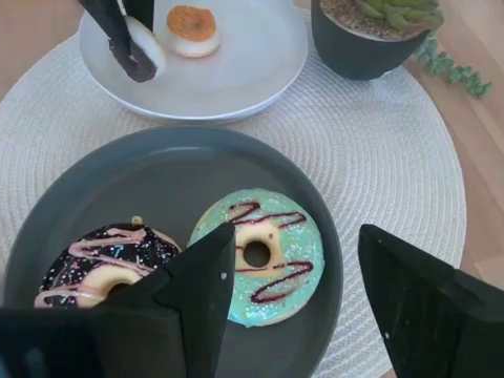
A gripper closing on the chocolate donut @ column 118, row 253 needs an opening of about 3 centimetres.
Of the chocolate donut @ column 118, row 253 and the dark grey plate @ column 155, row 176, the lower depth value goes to the chocolate donut.
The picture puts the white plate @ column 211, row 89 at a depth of 29 centimetres.
